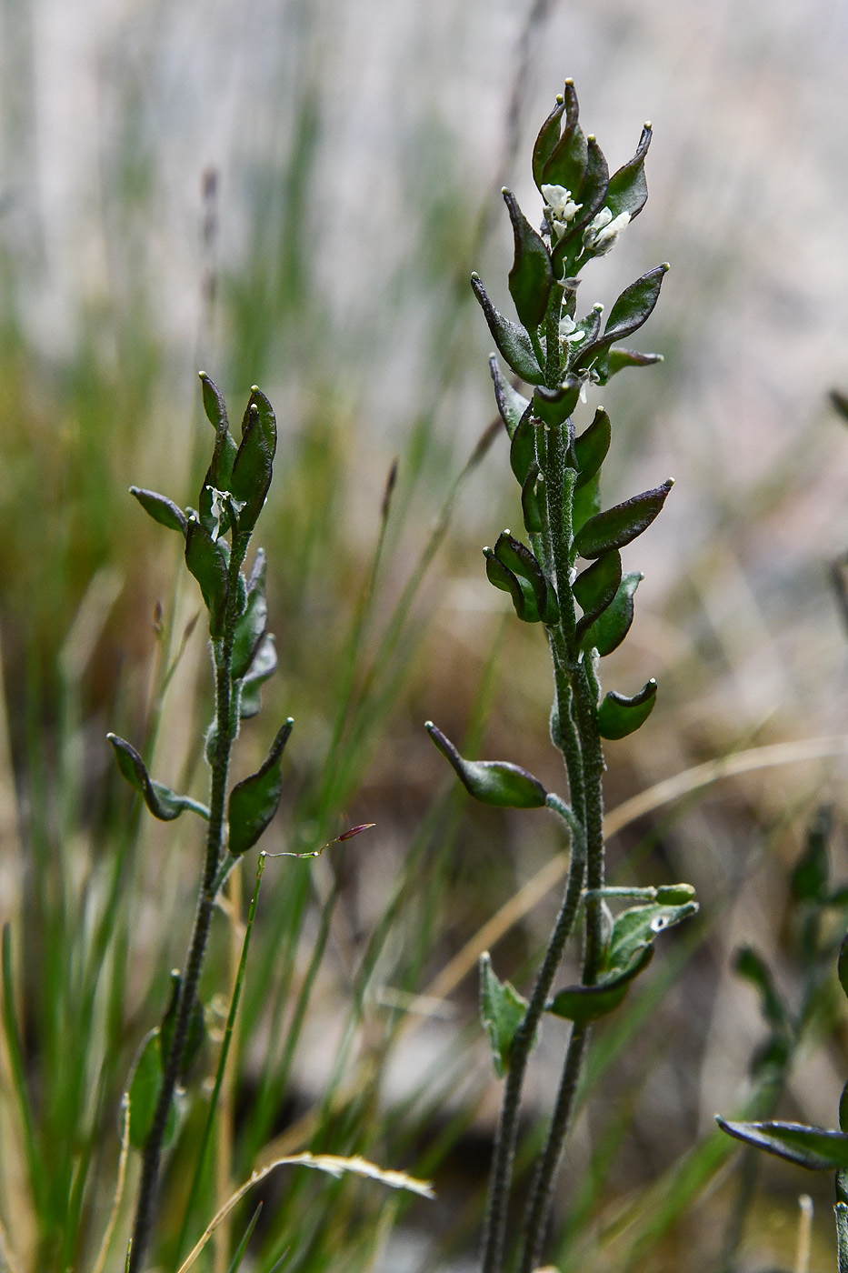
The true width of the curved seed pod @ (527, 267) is 0.3 cm.
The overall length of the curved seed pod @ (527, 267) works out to 1.0 cm.
